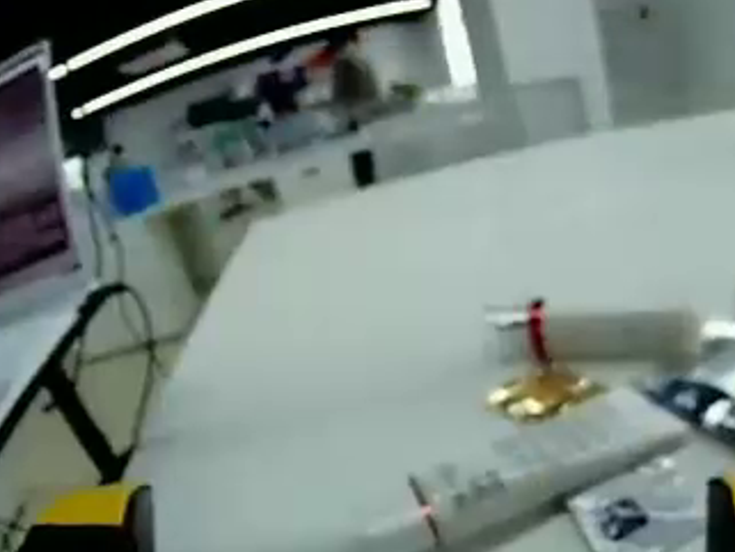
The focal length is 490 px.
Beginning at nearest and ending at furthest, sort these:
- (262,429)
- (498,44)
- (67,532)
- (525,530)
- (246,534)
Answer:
(67,532) → (525,530) → (246,534) → (262,429) → (498,44)

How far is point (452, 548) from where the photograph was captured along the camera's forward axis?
217 mm

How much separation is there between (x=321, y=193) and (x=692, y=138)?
1.78 meters

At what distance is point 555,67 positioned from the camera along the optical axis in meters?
2.53

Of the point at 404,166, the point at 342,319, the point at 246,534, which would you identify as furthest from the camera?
the point at 404,166

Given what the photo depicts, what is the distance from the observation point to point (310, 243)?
32.96 inches

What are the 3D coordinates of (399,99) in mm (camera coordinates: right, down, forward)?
(236, -1386, 3648)

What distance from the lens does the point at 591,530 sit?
195mm

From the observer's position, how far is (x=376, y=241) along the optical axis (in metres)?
0.74

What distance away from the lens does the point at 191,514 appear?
28.7 cm

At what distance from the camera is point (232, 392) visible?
430 mm

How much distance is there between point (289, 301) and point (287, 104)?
4535 millimetres

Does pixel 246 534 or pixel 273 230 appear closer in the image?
pixel 246 534

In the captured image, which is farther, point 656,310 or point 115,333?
point 115,333

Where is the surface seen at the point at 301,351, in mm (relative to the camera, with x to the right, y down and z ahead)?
(-66, 74, 471)

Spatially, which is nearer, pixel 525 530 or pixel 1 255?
pixel 525 530

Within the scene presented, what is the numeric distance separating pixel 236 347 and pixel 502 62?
2.55 m

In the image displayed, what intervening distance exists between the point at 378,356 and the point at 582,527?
24.7cm

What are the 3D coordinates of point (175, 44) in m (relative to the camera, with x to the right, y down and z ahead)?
(-2.073, -2.412, 4.425)

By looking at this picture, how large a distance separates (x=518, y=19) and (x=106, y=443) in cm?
276.9

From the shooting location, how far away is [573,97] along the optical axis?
6.145 feet

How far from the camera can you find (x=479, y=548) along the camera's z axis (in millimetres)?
211

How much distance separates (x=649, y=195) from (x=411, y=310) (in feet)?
1.36
